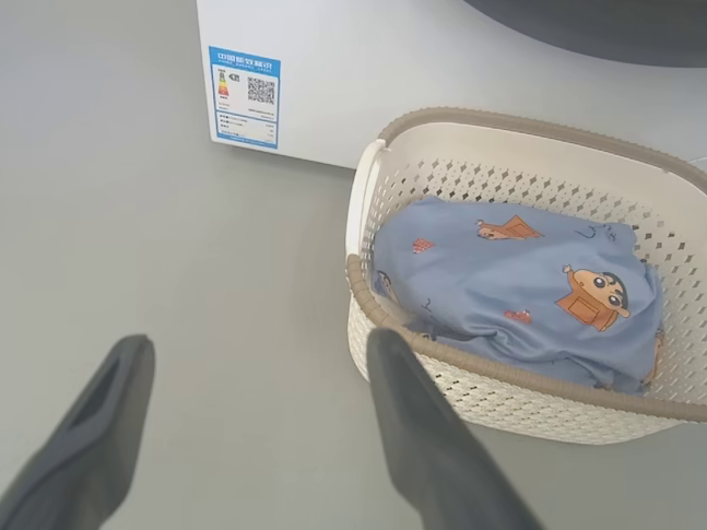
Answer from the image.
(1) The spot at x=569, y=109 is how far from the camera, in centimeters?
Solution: 46.3
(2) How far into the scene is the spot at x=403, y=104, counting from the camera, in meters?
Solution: 0.479
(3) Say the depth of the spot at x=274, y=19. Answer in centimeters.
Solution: 41.8
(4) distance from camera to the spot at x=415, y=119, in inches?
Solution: 17.0
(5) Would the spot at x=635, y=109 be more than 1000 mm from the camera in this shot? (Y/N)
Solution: N
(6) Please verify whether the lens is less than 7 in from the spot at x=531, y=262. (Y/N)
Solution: N
